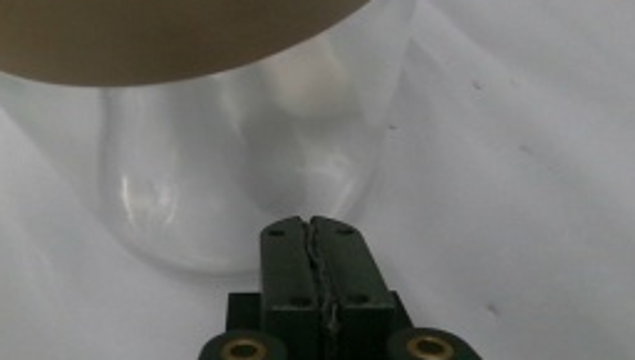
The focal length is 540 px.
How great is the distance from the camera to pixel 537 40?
6.51 inches

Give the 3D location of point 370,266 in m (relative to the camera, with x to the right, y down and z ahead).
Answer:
(0.008, 0.014, 0.087)

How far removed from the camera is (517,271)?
5.18 inches

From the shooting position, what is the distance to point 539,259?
133 millimetres

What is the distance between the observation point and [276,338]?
0.071 meters

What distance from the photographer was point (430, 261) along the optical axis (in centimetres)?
13.2

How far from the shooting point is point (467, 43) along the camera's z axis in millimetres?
165

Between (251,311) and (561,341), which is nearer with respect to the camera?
(251,311)

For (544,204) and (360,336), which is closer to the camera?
(360,336)

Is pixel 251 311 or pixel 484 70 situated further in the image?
pixel 484 70

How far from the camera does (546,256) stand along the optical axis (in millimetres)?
134

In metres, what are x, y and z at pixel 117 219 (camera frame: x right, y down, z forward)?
(-0.051, 0.010, 0.134)

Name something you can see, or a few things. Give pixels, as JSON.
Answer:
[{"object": "ring", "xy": [145, 11]}]

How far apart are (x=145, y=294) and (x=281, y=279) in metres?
0.058

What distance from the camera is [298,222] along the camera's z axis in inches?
4.49

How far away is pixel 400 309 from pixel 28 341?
9.2 centimetres

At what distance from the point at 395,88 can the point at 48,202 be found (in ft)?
0.330

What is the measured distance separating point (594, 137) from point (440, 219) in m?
0.048
